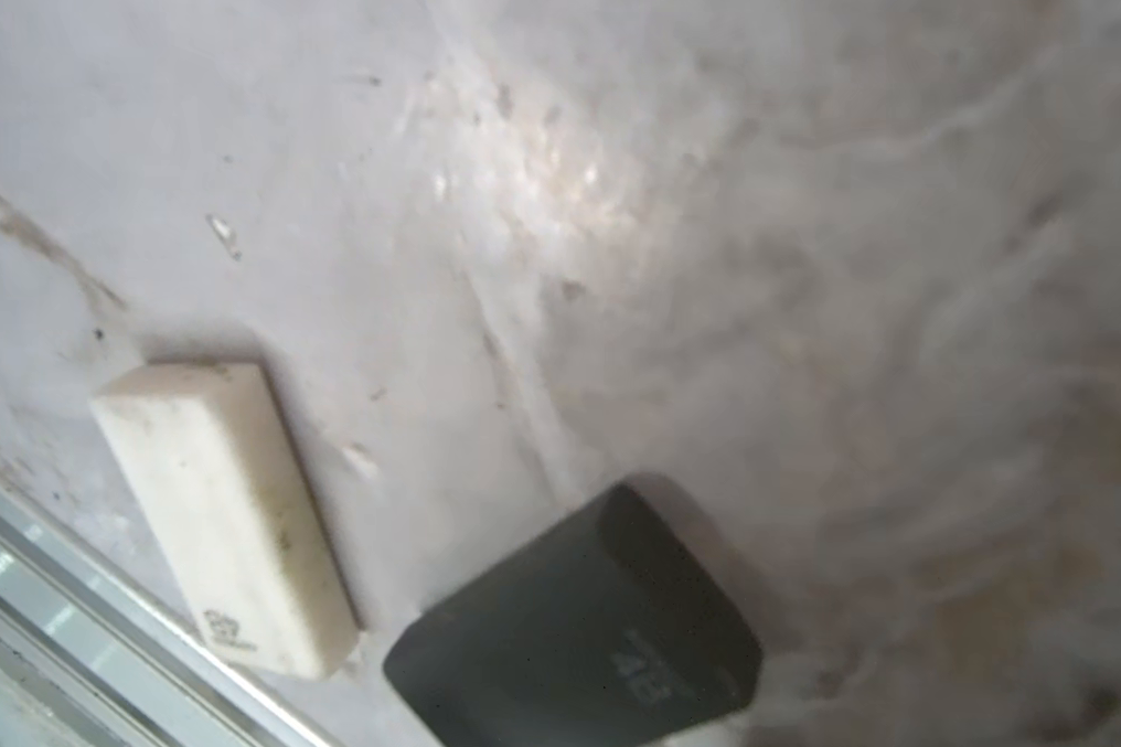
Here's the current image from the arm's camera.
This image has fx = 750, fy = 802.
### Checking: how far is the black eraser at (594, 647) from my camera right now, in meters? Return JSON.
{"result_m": 0.082}

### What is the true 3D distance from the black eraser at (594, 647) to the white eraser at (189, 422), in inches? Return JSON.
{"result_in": 2.2}

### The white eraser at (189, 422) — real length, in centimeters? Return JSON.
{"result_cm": 4.6}

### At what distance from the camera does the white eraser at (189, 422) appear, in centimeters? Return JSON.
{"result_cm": 9.4}

